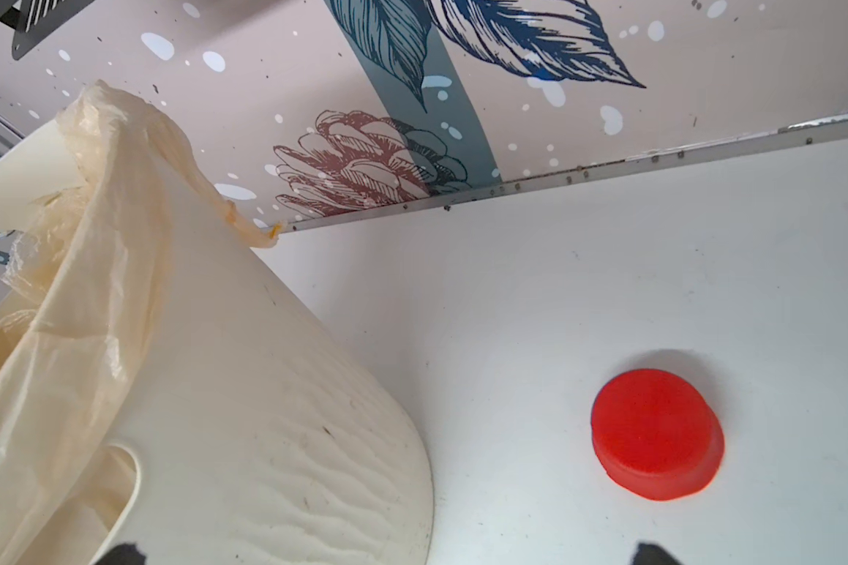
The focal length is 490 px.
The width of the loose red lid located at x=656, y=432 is 6.9 centimeters.
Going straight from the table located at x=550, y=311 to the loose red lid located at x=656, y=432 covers 12.6 centimeters.
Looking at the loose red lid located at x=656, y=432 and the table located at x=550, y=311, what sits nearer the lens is the loose red lid.
